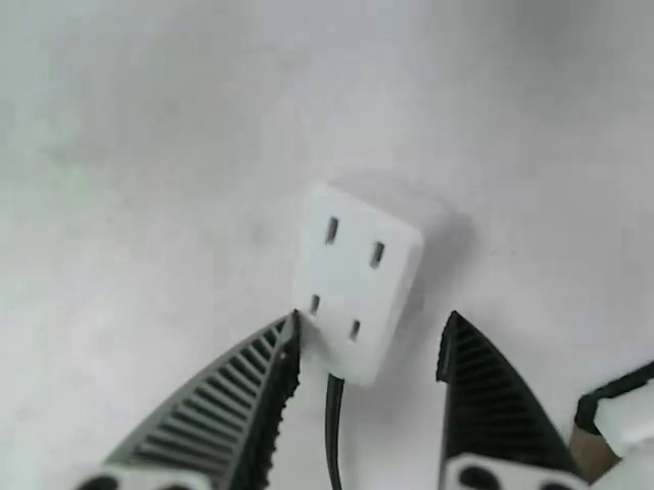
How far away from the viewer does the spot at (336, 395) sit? Approx. 15.3 centimeters
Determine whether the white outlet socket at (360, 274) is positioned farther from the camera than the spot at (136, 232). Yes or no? No
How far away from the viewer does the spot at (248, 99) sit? Approx. 12.6 centimeters
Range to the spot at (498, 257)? Approx. 13.8 centimeters
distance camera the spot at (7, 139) Approx. 13.4 centimeters
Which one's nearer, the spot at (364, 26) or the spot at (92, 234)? The spot at (364, 26)
